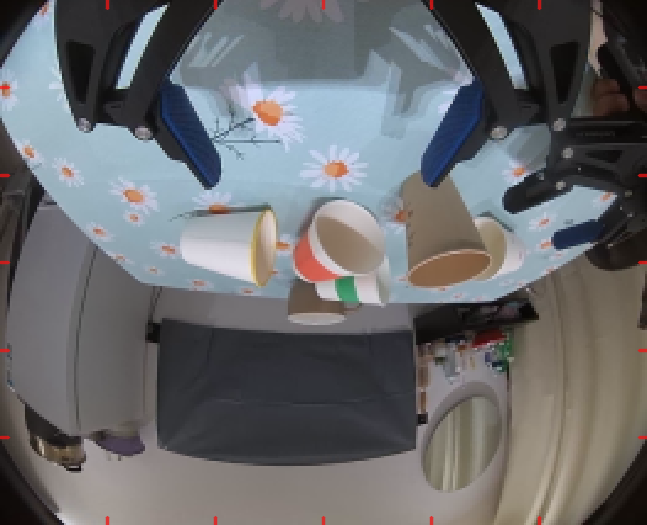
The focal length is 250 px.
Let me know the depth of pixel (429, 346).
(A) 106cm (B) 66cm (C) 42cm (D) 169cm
(A) 106cm
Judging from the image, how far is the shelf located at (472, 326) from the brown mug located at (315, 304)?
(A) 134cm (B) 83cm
(B) 83cm
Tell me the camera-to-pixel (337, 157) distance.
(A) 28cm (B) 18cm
(B) 18cm
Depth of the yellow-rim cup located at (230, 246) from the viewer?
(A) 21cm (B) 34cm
(A) 21cm
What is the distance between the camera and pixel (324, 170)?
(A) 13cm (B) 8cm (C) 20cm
(C) 20cm
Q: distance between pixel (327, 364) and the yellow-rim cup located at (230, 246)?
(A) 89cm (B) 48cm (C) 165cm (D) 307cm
(A) 89cm
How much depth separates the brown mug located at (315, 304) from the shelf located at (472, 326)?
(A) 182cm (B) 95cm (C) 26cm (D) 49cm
(D) 49cm
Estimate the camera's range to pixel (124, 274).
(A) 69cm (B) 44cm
(A) 69cm
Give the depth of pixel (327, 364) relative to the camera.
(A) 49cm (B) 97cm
(B) 97cm
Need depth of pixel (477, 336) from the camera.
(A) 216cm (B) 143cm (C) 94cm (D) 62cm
(C) 94cm
